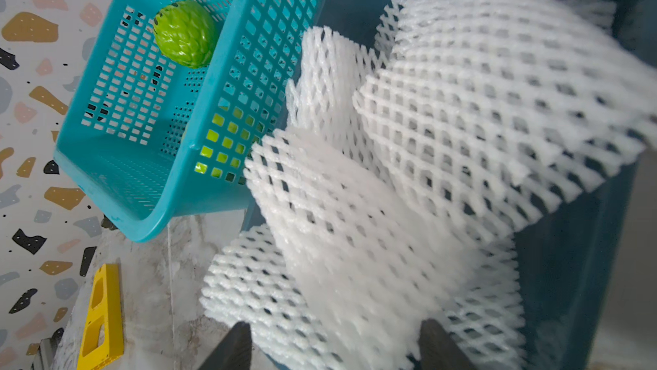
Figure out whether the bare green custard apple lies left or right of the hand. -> left
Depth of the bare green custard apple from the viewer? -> 33.7 centimetres
